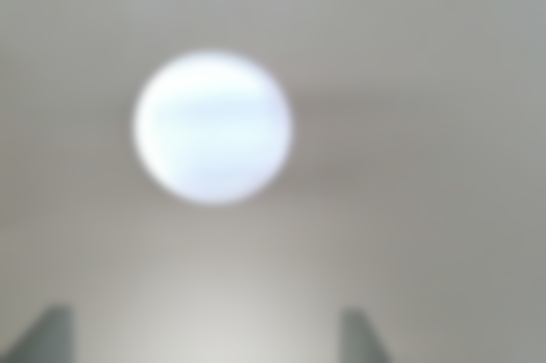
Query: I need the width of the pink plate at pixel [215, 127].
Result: 18.8 centimetres or so.
